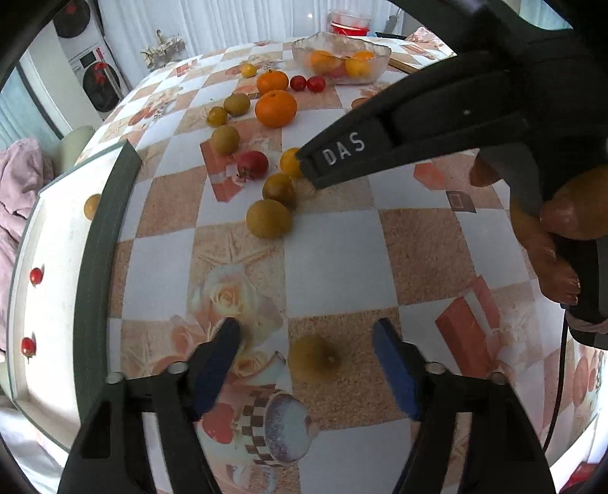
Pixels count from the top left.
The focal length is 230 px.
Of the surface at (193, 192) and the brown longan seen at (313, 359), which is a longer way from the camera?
the surface at (193, 192)

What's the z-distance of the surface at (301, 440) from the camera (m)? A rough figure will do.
0.10 m

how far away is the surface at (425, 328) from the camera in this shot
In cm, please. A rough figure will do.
12 cm

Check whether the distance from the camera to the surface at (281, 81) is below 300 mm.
yes

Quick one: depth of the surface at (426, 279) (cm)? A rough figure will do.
13 cm

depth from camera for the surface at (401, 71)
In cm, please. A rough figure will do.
26 cm

